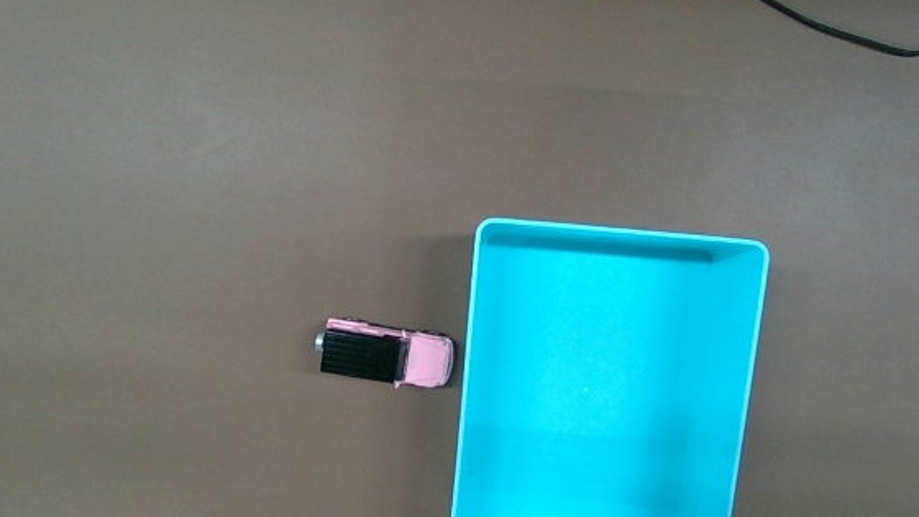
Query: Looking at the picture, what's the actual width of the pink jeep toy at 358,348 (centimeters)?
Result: 5.1 cm.
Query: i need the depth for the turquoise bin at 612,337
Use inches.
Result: 24.7 in.
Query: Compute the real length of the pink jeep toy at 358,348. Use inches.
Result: 5.2 in.
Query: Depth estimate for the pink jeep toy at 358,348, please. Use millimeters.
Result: 596 mm.
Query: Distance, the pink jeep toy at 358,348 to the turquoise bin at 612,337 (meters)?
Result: 0.248 m.
